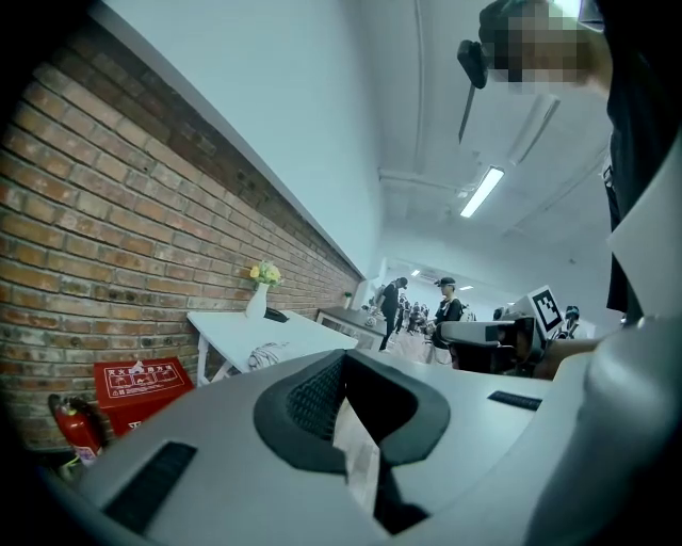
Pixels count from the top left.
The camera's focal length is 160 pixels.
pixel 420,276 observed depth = 15.9 feet
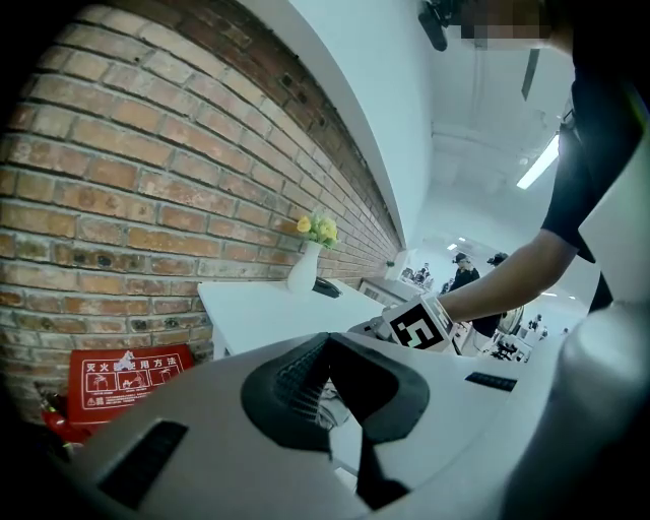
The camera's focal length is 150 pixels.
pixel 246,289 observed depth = 1.4 feet
